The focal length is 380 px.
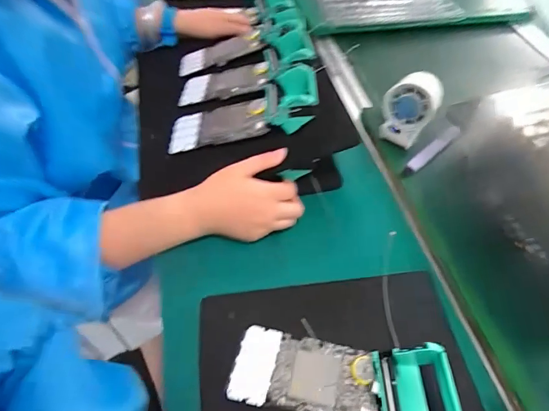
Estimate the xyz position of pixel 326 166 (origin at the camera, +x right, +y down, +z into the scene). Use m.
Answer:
(0.067, -0.050, 0.486)

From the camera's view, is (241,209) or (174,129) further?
(174,129)

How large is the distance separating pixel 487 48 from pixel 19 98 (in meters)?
0.813

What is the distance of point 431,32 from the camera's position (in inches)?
30.70

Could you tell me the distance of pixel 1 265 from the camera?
0.363 metres

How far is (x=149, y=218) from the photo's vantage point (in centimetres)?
42.2

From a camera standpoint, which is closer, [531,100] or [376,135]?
[531,100]

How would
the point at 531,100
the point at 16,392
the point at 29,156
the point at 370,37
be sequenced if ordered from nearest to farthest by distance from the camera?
1. the point at 16,392
2. the point at 29,156
3. the point at 531,100
4. the point at 370,37

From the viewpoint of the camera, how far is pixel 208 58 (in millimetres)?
612

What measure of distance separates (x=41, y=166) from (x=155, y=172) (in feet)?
0.564

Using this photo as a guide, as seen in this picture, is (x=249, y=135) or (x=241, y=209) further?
(x=249, y=135)

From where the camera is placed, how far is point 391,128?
50.8 centimetres

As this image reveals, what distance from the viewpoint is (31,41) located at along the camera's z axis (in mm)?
354

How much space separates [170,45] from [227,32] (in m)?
0.102

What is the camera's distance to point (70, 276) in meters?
0.387

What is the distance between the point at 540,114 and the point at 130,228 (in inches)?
19.70

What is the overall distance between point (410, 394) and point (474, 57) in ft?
2.268

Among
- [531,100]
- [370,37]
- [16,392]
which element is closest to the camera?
[16,392]

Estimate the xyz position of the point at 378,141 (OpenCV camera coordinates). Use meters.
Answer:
(0.151, -0.093, 0.543)

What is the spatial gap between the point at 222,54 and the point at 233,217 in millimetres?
310

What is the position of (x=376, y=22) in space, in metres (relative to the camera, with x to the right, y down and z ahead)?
(0.207, -0.371, 0.754)

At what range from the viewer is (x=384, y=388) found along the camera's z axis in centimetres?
31.8

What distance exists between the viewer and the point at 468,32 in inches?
30.99
